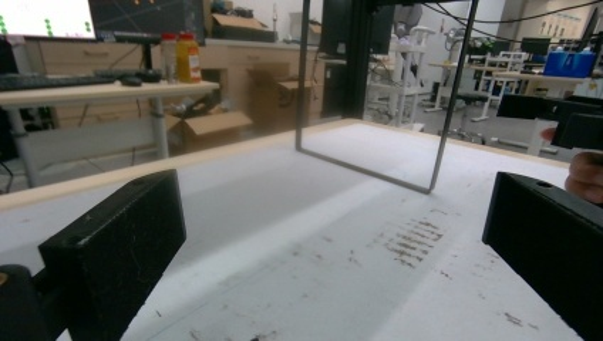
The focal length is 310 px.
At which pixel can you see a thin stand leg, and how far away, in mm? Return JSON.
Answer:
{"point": [451, 112], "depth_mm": 304}
